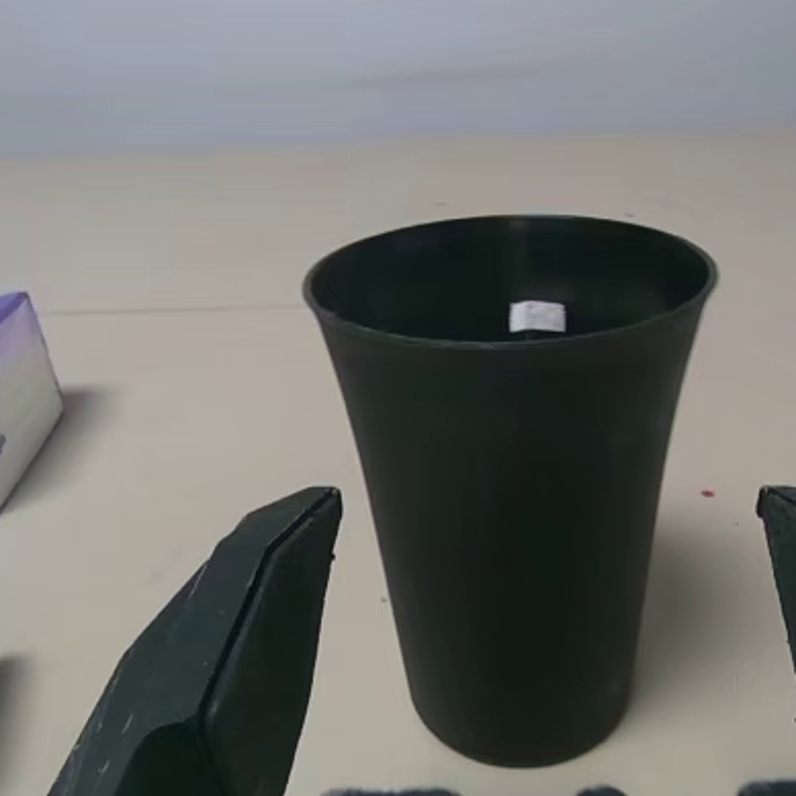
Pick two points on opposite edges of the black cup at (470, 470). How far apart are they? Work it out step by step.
True size ≈ 13.0 cm
Edge pixels: (420, 716), (523, 215)
Size in pixels = √((523 - 420)² + (716 - 215)²) = 511 px
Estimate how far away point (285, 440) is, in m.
0.350
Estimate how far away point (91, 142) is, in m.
1.100
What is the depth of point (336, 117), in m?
1.071
